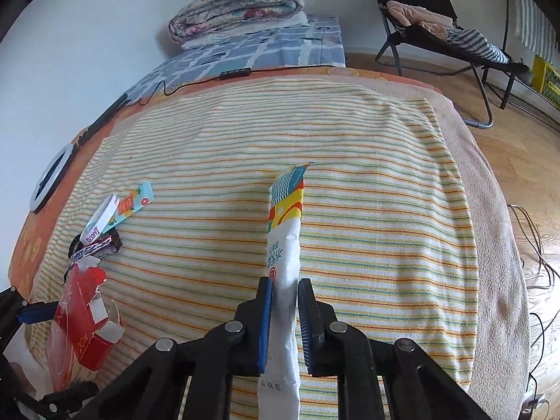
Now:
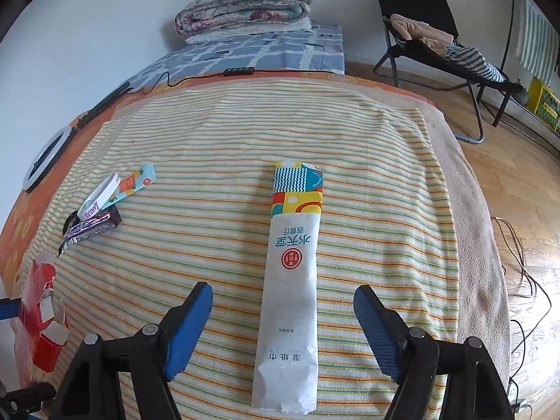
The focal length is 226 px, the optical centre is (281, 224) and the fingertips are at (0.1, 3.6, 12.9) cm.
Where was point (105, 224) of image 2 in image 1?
[106, 249]
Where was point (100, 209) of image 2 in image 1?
[101, 233]
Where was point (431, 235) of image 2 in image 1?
[448, 242]
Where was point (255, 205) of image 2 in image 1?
[255, 222]
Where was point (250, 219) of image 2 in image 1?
[251, 238]
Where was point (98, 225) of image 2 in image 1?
[99, 250]
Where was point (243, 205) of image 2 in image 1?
[242, 223]
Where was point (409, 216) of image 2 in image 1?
[424, 223]
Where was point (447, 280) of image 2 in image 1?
[466, 292]
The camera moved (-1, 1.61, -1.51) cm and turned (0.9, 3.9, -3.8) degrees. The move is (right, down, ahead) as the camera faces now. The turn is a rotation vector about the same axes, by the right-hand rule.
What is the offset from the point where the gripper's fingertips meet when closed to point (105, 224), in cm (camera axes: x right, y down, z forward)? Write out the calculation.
Match in image 1: (106, 249)
Lens distortion: too large to triangulate
Depth by eye ≈ 18.6 cm
Right of the camera ≈ -18.7 cm
Down from the camera ≈ 0.0 cm
Offset = (right, down, depth) - fingertips = (-18.7, 0.0, 18.6) - (0.1, 3.6, 12.9) = (-18.8, -3.6, 5.7) cm
Would the fingertips close on that exact spot? no
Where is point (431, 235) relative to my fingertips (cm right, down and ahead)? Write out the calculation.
Match in image 1: (448, 242)
Lens distortion: too large to triangulate
Depth by eye ≈ 17.1 cm
Right of the camera ≈ 13.6 cm
Down from the camera ≈ 1.0 cm
Offset = (right, down, depth) - fingertips = (13.6, 1.0, 17.1) - (0.1, 3.6, 12.9) = (13.5, -2.6, 4.2) cm
Would the fingertips close on that exact spot? no
